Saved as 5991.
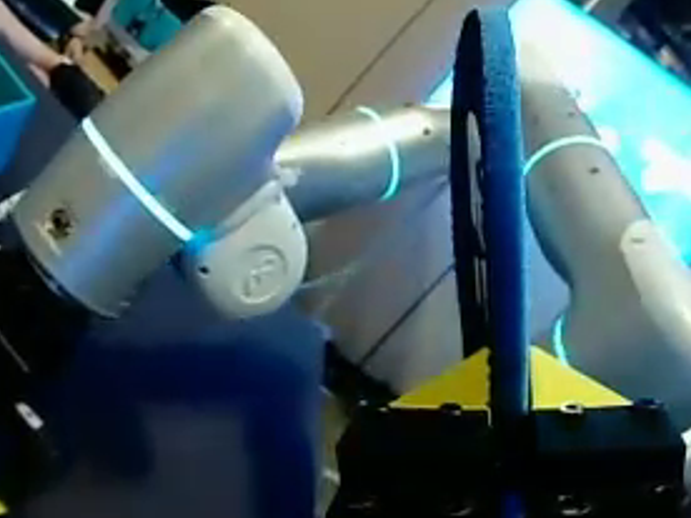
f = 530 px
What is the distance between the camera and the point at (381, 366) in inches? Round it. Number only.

97

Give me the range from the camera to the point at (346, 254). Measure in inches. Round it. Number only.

91

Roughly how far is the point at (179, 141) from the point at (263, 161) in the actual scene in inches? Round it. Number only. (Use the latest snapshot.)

2

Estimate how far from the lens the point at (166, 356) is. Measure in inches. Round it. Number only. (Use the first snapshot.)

30

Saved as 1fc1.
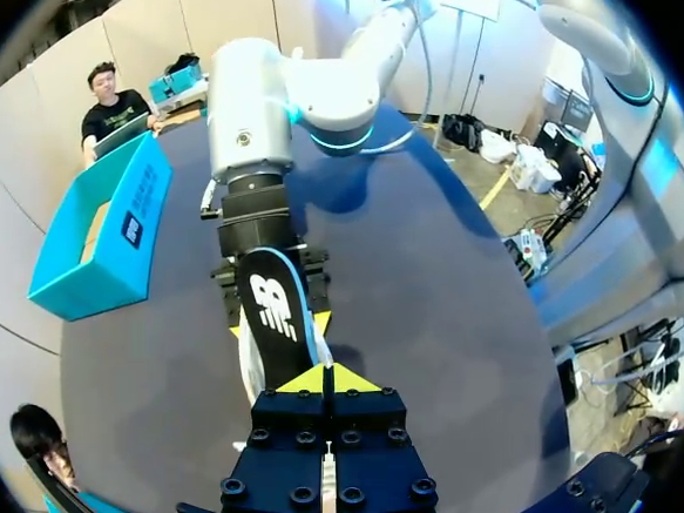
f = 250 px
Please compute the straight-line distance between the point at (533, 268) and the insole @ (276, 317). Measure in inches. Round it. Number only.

41

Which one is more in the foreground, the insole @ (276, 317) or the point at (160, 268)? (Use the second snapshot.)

insole @ (276, 317)

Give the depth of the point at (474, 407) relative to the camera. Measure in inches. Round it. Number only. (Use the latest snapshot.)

10

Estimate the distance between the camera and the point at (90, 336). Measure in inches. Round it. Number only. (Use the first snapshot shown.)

26

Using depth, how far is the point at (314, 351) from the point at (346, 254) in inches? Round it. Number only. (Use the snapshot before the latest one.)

50

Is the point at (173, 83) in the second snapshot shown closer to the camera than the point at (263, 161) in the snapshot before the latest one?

No.

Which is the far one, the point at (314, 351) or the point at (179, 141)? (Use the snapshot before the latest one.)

point at (314, 351)

